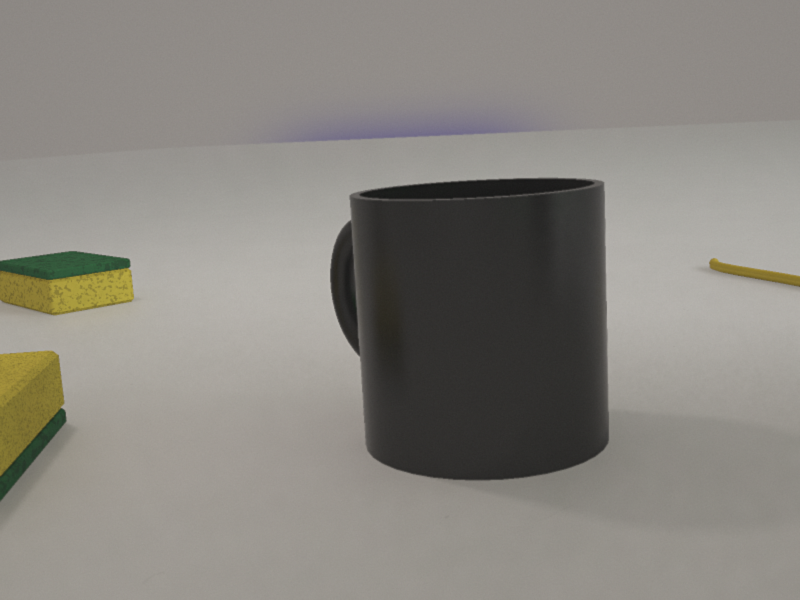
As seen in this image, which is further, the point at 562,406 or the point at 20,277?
the point at 20,277

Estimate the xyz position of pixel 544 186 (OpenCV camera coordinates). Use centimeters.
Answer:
(5.0, -3.9, 34.3)

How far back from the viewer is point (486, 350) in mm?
285

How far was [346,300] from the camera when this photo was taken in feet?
1.22

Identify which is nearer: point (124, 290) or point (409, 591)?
point (409, 591)

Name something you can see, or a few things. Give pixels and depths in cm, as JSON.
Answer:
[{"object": "sponge", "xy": [66, 282], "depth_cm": 60.3}]

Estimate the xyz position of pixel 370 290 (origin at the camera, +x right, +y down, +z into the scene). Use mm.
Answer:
(-9, -3, 302)

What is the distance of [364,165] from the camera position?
2351mm

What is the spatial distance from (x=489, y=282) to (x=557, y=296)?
0.02 m

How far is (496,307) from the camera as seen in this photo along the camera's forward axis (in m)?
0.28

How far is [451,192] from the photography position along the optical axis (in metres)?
0.35

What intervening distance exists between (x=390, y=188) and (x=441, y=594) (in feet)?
0.52

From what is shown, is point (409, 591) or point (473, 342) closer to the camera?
point (409, 591)

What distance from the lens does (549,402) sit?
0.29 meters

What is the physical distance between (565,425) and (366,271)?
0.08 meters

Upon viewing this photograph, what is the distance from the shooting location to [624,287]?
0.59m

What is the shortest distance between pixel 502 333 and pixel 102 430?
164mm

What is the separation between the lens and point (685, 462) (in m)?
0.30
